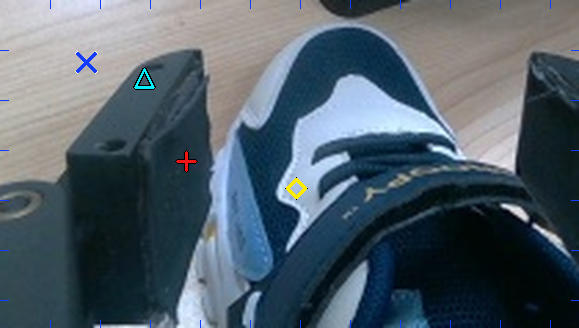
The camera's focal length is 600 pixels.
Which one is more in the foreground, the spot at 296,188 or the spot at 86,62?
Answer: The spot at 296,188
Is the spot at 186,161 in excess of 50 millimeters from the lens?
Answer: Yes
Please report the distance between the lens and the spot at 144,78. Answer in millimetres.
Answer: 98 millimeters
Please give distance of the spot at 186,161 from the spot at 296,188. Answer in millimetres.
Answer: 77 millimeters
